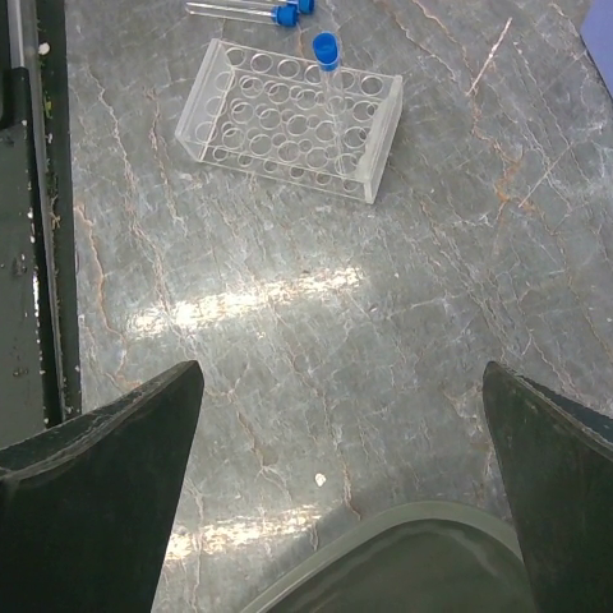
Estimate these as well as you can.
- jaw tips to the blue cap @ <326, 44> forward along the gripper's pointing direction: 0.197 m
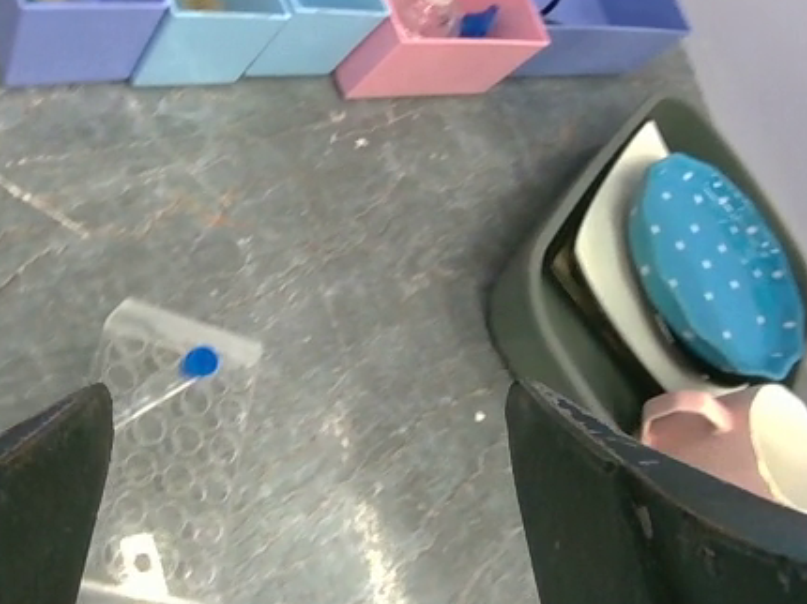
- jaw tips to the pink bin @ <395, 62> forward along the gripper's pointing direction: 0.349 m
